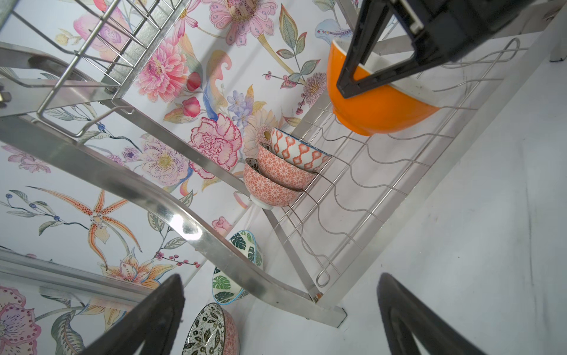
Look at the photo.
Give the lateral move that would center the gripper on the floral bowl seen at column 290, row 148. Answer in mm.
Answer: 15 right
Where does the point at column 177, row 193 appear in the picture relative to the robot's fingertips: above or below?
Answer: above
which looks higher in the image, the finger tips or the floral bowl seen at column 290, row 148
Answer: the floral bowl seen at column 290, row 148
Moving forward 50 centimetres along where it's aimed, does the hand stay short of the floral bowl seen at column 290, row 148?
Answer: no
